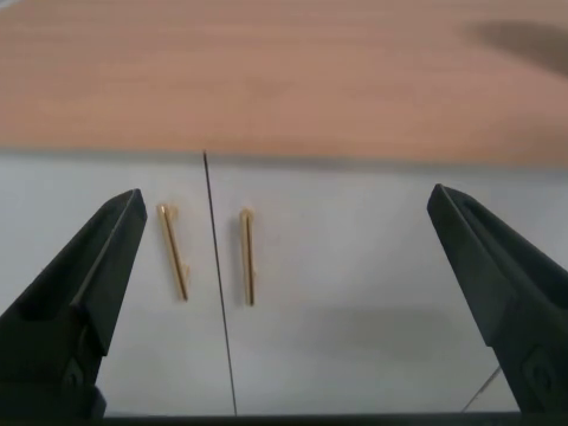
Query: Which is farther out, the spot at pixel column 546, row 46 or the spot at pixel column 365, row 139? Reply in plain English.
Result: The spot at pixel column 546, row 46 is farther.
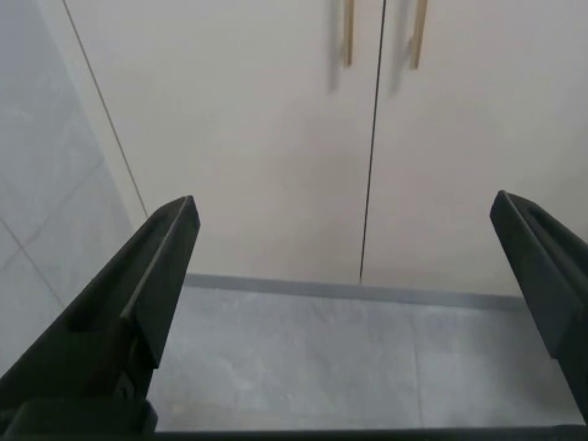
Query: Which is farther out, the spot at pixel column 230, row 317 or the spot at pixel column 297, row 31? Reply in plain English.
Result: The spot at pixel column 230, row 317 is farther.
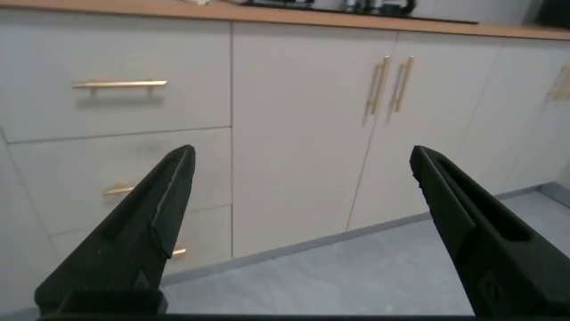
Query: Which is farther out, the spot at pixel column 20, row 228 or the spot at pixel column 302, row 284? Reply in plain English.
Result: The spot at pixel column 302, row 284 is farther.
